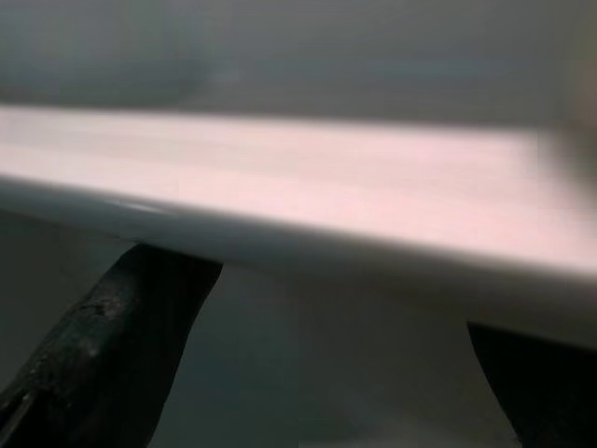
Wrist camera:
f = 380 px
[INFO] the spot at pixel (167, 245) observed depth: 7.1 cm
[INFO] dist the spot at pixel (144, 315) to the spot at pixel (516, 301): 6.1 cm
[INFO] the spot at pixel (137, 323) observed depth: 6.1 cm
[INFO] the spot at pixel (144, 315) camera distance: 6.2 cm
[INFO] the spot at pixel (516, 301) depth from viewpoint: 6.1 cm
